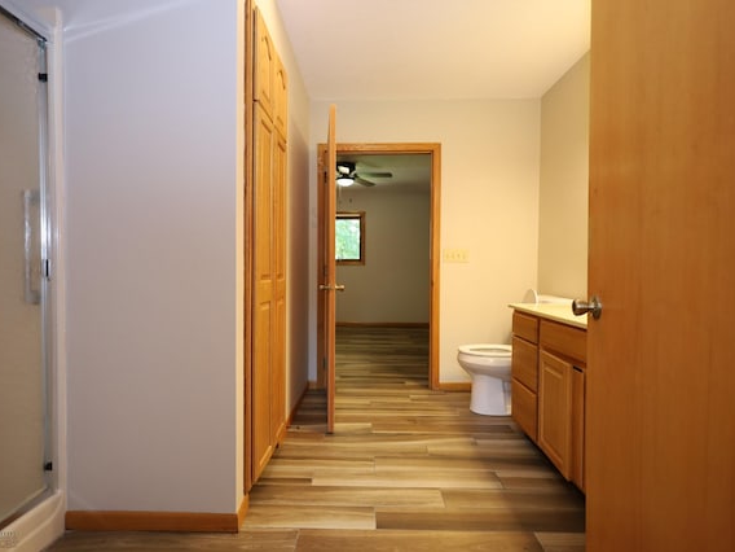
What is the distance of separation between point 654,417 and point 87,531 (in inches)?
77.1

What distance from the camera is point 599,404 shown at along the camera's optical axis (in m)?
1.17

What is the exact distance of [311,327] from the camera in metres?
3.90

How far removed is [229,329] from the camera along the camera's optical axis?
1.75 m

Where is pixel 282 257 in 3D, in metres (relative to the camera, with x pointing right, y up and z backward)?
(-0.49, 0.11, -2.64)

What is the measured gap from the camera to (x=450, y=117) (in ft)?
12.8

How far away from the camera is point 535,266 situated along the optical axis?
12.9 ft

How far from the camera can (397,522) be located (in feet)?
6.06

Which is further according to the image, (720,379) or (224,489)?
(224,489)

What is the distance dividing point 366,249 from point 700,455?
7509 millimetres

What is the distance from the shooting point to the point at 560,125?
3458 mm

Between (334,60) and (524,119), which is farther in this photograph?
(524,119)

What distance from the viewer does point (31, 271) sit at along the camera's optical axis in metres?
1.71

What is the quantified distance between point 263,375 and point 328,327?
0.76m

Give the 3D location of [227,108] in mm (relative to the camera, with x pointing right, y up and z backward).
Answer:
(-532, 633, -1733)

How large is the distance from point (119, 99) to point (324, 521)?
1.82 metres

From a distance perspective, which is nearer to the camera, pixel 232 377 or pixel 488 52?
pixel 232 377

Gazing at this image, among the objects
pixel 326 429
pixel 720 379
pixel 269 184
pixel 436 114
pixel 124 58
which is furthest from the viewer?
pixel 436 114

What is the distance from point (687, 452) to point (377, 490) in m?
1.54

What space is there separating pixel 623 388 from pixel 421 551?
3.39ft

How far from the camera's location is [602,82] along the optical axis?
1.17m

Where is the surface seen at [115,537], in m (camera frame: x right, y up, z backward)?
(-0.94, -0.98, -1.71)

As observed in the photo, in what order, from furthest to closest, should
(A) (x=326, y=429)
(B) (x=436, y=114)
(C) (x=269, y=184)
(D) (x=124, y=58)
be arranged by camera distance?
1. (B) (x=436, y=114)
2. (A) (x=326, y=429)
3. (C) (x=269, y=184)
4. (D) (x=124, y=58)
